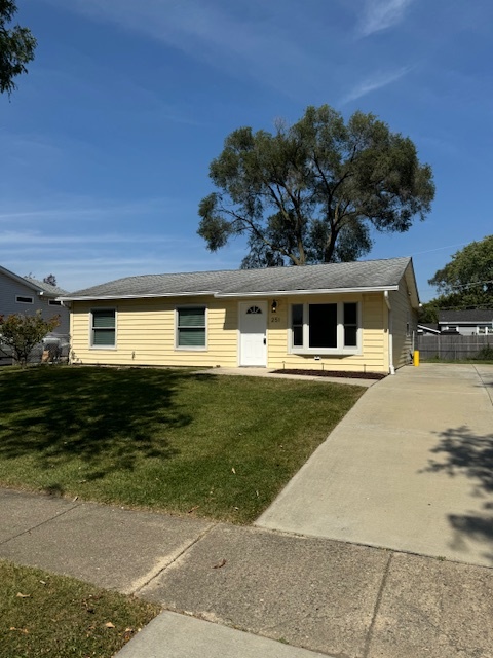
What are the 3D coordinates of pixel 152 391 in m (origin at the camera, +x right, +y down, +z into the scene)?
(-2.00, 1.32, 10.19)

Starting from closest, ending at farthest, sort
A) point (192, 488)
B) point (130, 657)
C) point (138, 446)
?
point (130, 657), point (192, 488), point (138, 446)

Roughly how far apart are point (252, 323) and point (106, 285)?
24.9 feet

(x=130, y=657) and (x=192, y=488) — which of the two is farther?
(x=192, y=488)

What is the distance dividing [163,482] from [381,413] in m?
4.44

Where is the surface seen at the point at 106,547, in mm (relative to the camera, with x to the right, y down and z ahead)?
(-1049, 1634, 3584)

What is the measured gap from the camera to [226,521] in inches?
160

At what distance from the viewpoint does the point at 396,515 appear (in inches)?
165

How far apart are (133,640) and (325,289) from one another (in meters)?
11.6

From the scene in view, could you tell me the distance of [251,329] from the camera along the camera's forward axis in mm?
15289

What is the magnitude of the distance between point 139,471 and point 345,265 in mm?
13615

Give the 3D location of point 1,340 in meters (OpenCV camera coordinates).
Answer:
(-8.64, 0.42, 16.89)

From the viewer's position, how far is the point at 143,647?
8.13 ft

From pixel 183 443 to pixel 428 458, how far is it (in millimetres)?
3070

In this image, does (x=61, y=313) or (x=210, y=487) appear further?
(x=61, y=313)

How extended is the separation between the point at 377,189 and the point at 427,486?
3031 cm

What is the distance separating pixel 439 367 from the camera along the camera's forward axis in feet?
52.4

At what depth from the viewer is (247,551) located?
3545 mm

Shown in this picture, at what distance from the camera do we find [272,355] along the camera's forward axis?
14.9 meters

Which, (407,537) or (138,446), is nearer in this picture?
(407,537)

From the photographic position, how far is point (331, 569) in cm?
329

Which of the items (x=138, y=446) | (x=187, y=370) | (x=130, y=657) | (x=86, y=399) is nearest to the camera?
(x=130, y=657)

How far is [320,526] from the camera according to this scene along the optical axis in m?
4.02
